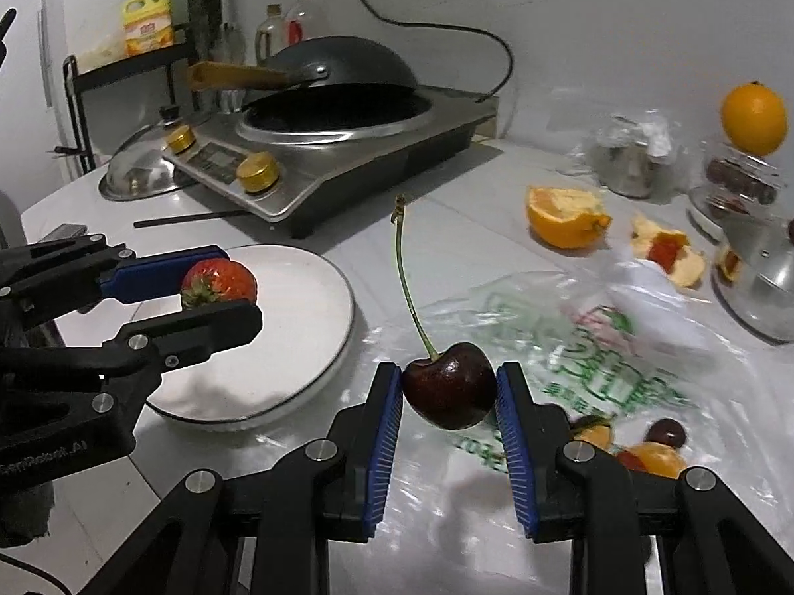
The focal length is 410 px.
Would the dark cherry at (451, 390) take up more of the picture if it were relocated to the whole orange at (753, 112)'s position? no
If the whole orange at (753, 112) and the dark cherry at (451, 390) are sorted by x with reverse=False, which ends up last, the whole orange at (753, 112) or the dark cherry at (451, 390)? the whole orange
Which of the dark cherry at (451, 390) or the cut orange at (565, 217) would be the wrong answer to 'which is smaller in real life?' the cut orange
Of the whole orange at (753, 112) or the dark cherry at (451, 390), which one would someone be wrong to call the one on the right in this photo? the dark cherry
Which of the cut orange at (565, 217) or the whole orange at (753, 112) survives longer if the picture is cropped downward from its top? the cut orange
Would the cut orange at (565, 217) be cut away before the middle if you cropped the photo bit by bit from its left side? no
